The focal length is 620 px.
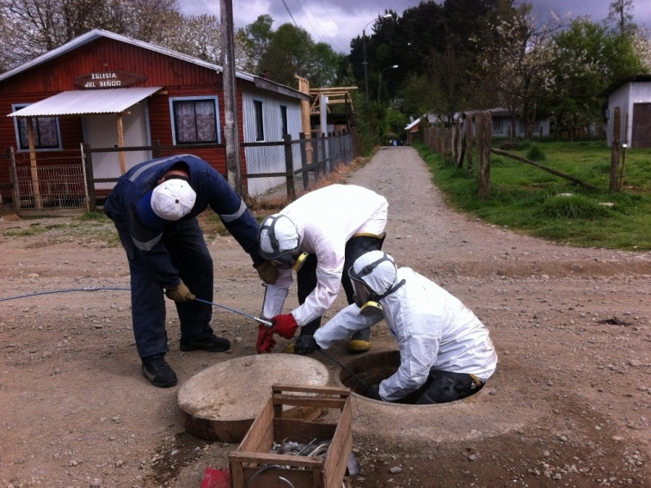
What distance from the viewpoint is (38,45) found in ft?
84.8

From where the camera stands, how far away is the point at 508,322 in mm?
5359

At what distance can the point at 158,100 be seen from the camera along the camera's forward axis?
15901 mm

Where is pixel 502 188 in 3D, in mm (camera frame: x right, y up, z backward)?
(3734, 1169, -13159)

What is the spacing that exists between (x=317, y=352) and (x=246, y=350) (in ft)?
1.91

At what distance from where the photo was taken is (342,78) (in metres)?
70.9

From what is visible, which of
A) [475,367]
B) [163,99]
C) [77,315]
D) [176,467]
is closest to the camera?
[176,467]

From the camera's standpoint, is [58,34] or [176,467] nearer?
[176,467]

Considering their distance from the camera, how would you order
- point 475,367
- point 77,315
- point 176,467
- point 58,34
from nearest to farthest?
1. point 176,467
2. point 475,367
3. point 77,315
4. point 58,34

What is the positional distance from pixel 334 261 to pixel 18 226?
10.0m

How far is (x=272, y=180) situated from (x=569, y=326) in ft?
40.5

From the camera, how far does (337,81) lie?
252 ft

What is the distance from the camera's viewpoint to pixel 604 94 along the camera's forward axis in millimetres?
32258

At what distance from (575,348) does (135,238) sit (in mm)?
3297

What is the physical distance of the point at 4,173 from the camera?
16.3m

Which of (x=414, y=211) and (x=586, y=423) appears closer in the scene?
(x=586, y=423)

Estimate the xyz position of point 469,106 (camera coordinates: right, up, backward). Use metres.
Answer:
(10.33, 9.87, -44.61)

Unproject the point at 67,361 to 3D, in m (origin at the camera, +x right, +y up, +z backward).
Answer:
(-2.03, -0.92, -4.89)

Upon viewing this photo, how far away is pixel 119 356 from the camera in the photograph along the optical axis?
497cm

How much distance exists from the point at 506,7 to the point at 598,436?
1640 inches

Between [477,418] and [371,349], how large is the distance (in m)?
1.34

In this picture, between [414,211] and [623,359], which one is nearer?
[623,359]

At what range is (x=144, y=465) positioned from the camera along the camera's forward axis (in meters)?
3.47
